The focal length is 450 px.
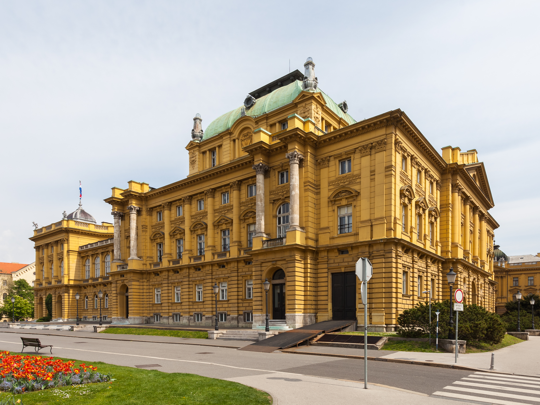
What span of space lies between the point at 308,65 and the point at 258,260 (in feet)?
62.7

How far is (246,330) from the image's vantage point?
3264cm

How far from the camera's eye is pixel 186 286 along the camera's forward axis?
4669 cm

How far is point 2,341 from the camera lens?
3175cm

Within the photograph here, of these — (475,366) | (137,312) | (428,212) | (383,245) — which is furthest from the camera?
(137,312)

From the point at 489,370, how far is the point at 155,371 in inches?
485

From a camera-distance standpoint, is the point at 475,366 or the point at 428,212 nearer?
the point at 475,366

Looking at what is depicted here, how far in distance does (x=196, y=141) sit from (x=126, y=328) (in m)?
21.4

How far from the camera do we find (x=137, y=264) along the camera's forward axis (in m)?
51.4

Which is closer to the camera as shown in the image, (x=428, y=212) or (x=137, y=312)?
(x=428, y=212)

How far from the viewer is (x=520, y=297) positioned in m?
42.1

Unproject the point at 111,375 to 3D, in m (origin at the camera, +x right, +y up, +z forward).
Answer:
(-4.76, -5.20, 13.51)

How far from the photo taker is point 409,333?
25.3m

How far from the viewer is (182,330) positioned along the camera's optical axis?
3624cm

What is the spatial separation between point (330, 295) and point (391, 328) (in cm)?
530

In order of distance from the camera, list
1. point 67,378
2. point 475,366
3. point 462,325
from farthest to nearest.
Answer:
1. point 462,325
2. point 475,366
3. point 67,378

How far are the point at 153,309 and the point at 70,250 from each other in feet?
90.2

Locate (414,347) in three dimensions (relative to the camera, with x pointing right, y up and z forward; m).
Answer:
(7.56, -7.55, 23.29)

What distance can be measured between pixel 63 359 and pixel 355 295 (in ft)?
67.7

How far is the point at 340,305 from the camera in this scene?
33213 millimetres

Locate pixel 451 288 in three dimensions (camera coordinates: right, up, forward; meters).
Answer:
(8.77, -4.14, 21.53)

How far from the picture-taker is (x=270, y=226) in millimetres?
37876

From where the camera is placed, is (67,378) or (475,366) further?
(475,366)
